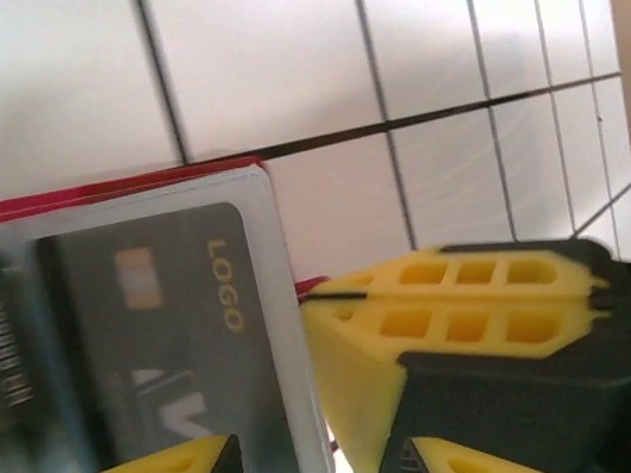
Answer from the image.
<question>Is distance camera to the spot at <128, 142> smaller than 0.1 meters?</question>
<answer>no</answer>
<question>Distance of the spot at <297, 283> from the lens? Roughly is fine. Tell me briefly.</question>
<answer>Looks like 0.18 meters.</answer>
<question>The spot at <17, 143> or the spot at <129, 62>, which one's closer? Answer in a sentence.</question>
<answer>Pretty sure it's the spot at <17, 143>.</answer>
